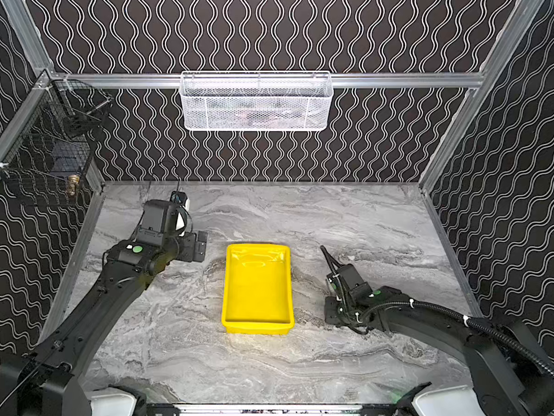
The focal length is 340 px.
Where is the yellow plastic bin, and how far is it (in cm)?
(258, 298), 93.0 cm
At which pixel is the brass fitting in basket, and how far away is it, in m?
(73, 179), 0.829 m
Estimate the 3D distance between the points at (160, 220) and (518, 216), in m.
0.84
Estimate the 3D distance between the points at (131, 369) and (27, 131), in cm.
61.6
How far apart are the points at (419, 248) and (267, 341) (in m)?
0.56
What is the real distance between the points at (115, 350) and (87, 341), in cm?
46.6
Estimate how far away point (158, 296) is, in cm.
96.2
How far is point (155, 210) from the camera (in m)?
0.61
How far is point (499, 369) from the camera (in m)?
0.44
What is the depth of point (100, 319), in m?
0.47
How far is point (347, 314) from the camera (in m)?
0.75
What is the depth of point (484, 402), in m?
0.47
